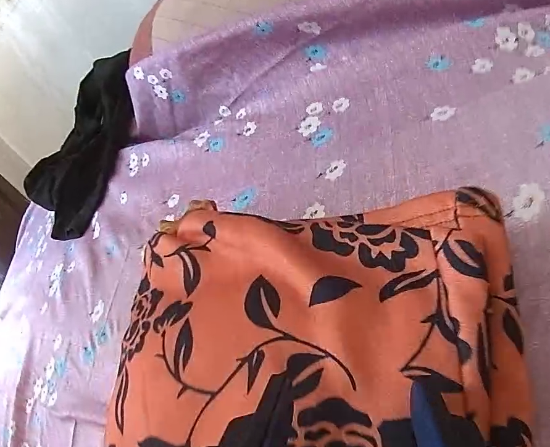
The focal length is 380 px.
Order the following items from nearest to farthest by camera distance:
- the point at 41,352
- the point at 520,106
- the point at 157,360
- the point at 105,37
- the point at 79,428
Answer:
the point at 157,360, the point at 520,106, the point at 79,428, the point at 41,352, the point at 105,37

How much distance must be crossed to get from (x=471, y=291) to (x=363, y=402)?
0.205ft

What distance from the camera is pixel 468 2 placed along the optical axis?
314 mm

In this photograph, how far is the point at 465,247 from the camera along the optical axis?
0.495ft

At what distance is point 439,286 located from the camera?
0.478 feet

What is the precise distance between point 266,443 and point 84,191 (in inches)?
23.83

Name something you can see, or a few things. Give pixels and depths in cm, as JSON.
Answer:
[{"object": "garment", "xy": [316, 330], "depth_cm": 15.7}]

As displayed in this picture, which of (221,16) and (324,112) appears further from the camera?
(221,16)

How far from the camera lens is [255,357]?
6.42 inches

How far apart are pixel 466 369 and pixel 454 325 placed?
19 mm

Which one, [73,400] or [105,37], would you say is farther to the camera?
[105,37]

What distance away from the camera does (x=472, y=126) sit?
260 millimetres

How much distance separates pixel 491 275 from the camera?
0.478ft

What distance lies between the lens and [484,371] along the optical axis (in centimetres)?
11.7

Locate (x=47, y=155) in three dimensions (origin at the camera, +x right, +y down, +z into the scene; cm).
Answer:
(-79.7, -26.2, 113.8)

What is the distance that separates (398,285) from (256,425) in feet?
0.315

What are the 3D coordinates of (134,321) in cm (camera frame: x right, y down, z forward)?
(-9.4, 6.0, 23.1)

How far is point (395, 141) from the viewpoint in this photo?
0.294 m
